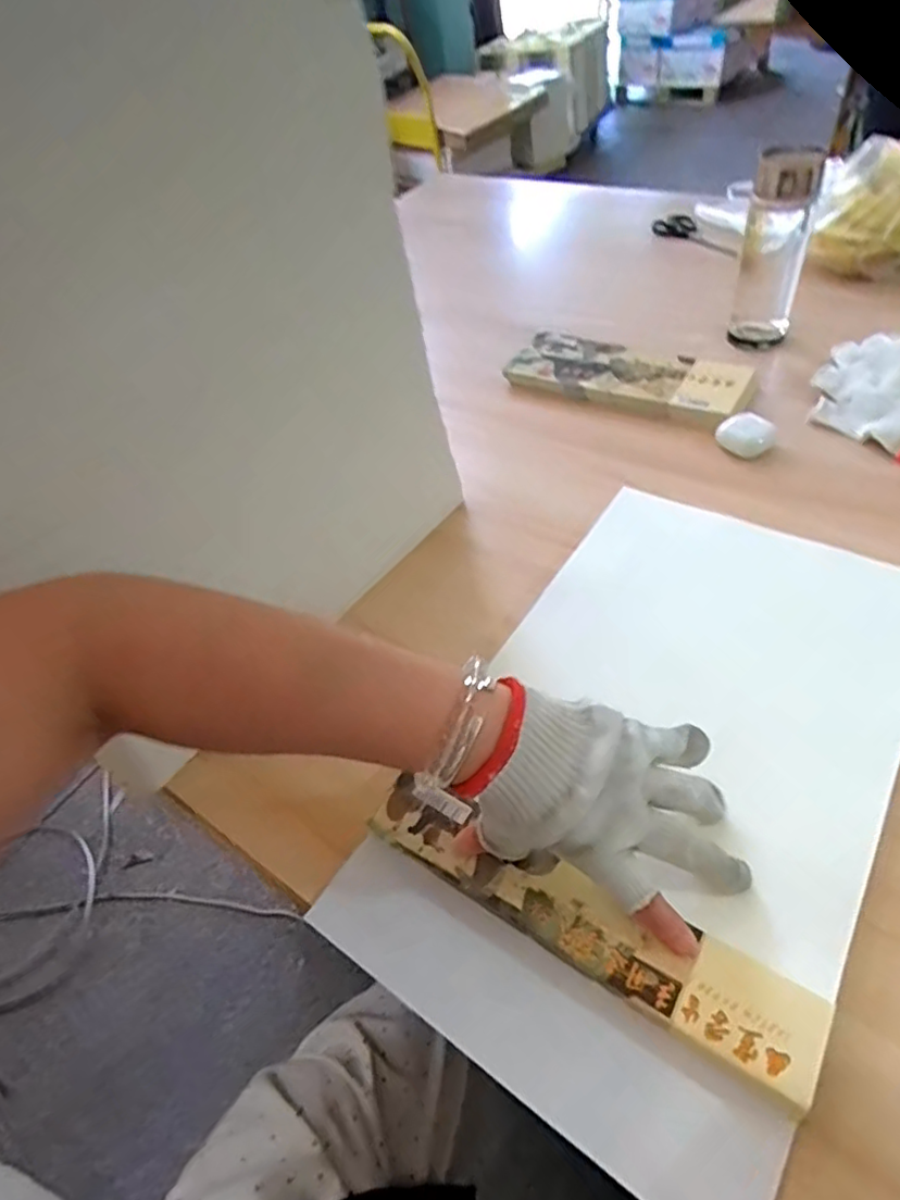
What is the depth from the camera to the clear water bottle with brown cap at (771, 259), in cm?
69.2
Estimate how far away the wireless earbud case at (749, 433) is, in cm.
64.4
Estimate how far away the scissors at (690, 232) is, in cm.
100.5
